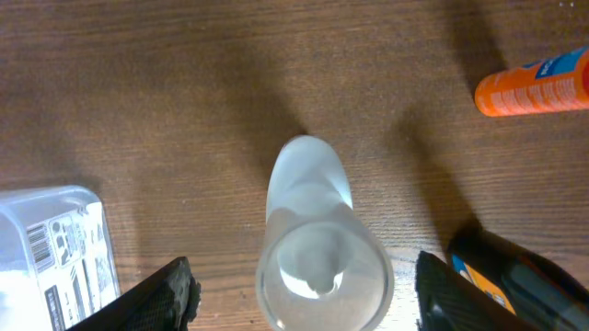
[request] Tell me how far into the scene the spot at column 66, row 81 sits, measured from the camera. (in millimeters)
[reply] 195 mm.
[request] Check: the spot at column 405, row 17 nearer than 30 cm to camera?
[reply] Yes.
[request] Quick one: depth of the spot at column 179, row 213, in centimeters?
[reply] 20.5 cm.
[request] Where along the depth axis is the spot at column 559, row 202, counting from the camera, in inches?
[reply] 8.0 in.
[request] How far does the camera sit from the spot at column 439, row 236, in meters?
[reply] 0.206 m.
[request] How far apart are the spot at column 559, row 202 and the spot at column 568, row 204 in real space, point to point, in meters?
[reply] 0.006 m.
